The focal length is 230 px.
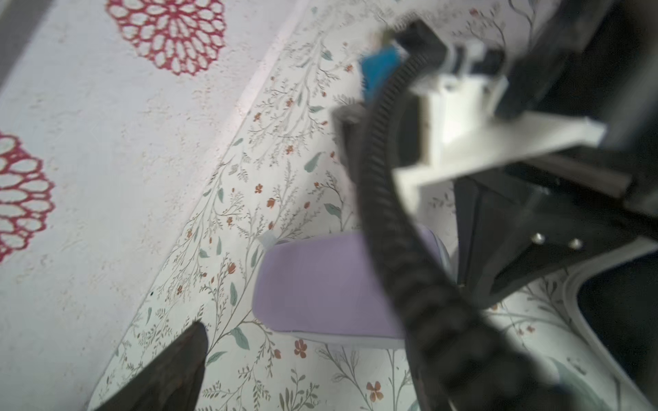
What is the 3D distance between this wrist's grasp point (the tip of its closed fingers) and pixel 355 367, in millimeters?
146

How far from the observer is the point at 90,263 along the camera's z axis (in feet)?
1.237

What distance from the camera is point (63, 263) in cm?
35.2

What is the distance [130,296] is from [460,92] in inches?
22.35

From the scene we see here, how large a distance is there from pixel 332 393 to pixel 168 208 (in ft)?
1.293

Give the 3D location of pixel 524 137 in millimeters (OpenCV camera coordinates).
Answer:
(78, -23, 85)

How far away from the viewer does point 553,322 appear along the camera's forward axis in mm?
148

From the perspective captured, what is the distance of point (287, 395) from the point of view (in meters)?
0.232

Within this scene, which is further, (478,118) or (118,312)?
(118,312)

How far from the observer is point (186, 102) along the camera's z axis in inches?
15.73

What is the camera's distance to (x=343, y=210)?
0.867 feet

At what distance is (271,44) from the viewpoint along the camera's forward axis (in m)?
0.464

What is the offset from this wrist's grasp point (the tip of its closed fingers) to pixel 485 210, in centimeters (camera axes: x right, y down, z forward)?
(8.5, -4.7, 1.9)

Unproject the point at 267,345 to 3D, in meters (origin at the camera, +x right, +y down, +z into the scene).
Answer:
(-0.052, 0.153, 0.264)

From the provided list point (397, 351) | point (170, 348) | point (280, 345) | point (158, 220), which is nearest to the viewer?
point (170, 348)

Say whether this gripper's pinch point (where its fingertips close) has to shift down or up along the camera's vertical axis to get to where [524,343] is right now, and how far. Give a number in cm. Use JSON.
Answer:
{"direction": "down", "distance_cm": 3.7}

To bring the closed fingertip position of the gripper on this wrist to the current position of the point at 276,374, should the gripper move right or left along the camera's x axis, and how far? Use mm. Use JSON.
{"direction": "left", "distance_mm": 40}

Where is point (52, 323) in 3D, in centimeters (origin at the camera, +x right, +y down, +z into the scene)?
(-41.6, 18.0, 36.6)

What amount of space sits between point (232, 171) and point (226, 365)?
0.280 meters

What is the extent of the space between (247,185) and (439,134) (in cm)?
33.5

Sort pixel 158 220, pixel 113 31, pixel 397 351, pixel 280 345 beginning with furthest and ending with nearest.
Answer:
1. pixel 158 220
2. pixel 113 31
3. pixel 280 345
4. pixel 397 351

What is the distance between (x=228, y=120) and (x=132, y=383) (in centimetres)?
45.4

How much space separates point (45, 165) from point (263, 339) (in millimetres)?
362

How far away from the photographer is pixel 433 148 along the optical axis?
8.6cm

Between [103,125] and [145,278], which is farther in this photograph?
[145,278]

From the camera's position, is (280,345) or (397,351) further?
(280,345)

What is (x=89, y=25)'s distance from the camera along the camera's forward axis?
297 millimetres
